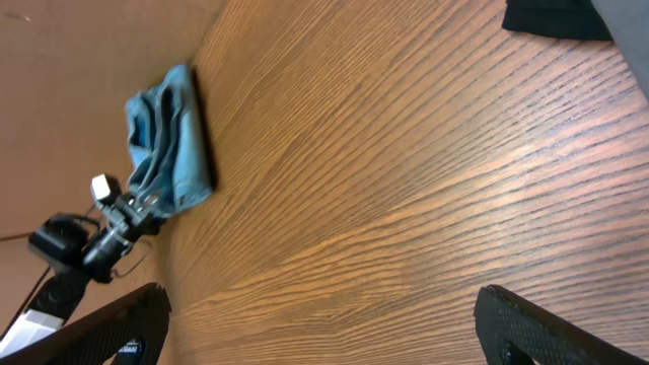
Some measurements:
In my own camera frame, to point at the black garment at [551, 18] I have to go up.
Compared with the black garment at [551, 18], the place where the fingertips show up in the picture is lower.
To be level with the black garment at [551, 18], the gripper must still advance 14 cm.
